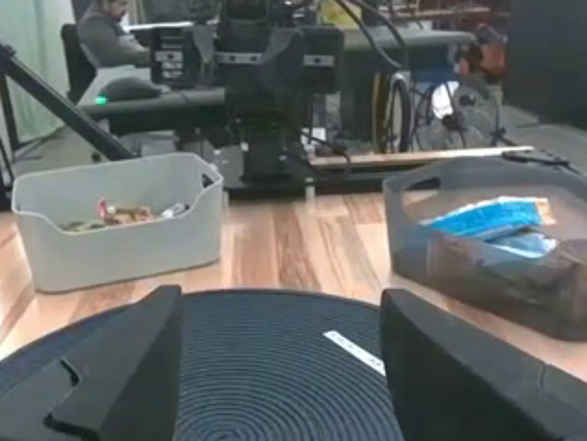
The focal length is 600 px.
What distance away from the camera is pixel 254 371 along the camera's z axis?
41.7 centimetres

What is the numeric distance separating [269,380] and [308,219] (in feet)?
1.019

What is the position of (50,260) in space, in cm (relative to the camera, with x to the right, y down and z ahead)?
(-21.6, 3.6, 51.4)

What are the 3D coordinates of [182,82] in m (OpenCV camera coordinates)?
(-0.112, -0.137, 0.587)

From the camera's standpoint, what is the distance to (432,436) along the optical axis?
8.8 cm

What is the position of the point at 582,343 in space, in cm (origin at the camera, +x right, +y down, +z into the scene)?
(20.1, 8.6, 44.8)

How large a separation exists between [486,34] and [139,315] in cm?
539.1

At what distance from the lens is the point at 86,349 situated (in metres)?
0.076

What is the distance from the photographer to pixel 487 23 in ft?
16.653

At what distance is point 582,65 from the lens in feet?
14.320

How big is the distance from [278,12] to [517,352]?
1.805 ft

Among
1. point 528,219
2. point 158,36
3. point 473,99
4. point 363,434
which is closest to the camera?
point 363,434

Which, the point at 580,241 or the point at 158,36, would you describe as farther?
the point at 158,36

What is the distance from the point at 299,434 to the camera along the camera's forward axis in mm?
357

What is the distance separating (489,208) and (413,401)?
470 millimetres

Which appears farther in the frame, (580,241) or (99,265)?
(99,265)

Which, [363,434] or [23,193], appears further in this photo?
[23,193]

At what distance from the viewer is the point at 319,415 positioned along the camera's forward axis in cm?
37.3

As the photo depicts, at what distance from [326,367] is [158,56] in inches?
13.57

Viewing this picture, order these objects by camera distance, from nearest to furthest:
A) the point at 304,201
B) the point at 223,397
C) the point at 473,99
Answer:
1. the point at 223,397
2. the point at 304,201
3. the point at 473,99

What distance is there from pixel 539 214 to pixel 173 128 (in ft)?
2.534

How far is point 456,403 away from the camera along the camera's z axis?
0.266ft

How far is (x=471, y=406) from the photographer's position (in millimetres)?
77
